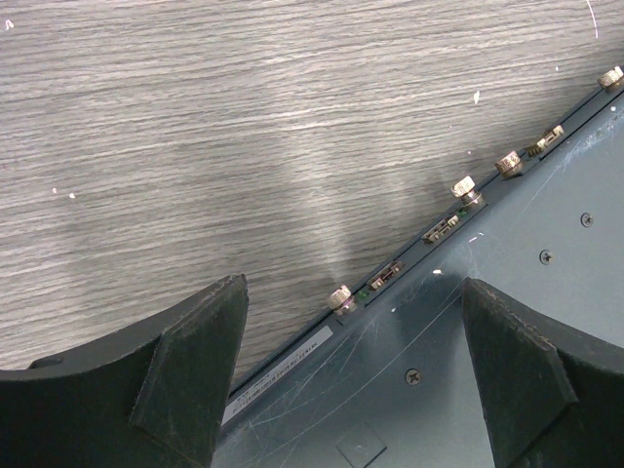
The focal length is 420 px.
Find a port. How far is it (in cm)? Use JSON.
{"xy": [390, 270], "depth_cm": 16.7}
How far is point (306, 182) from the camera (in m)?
0.187
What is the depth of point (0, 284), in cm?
16.2
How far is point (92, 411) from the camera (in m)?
0.064
